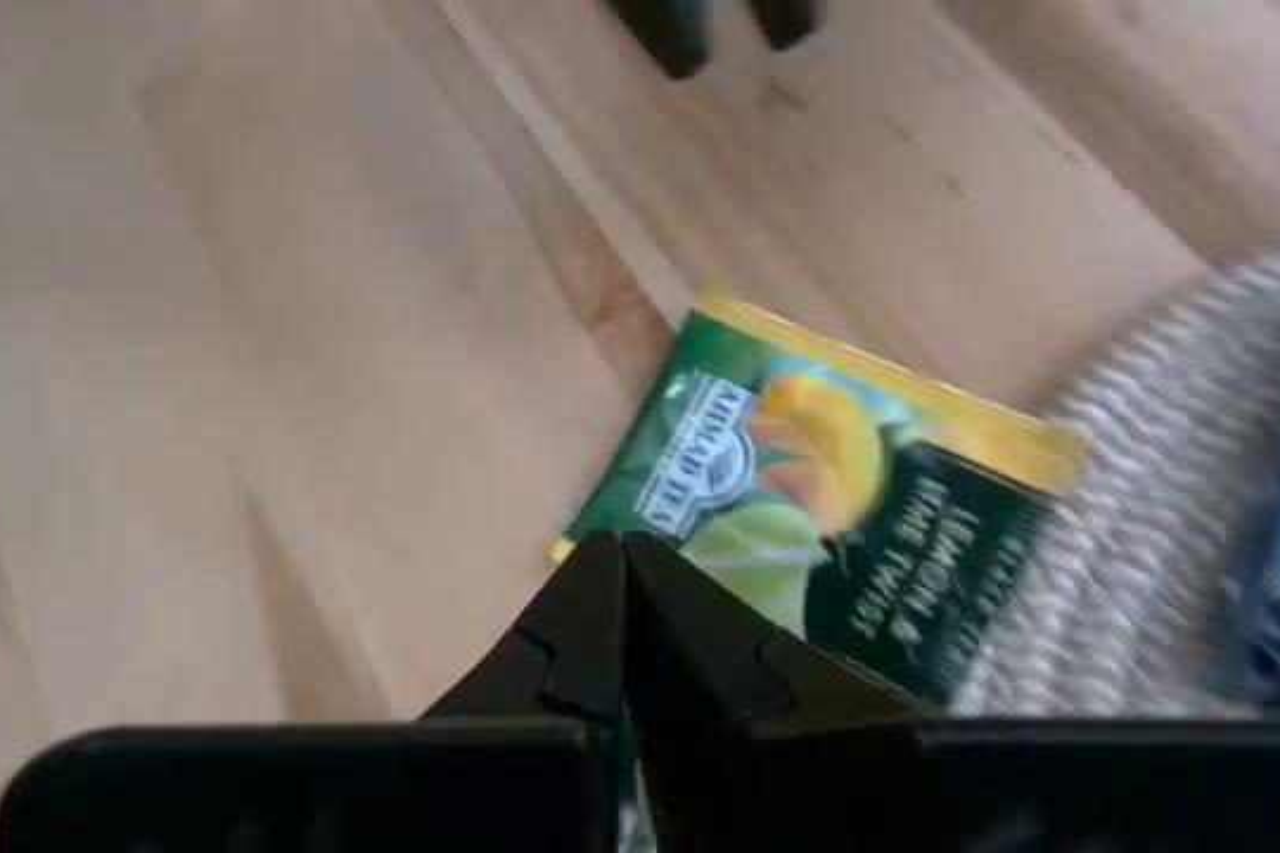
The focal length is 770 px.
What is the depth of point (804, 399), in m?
0.148
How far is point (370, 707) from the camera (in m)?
0.162
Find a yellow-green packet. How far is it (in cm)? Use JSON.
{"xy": [840, 482], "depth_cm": 14.2}
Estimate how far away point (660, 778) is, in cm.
8.1
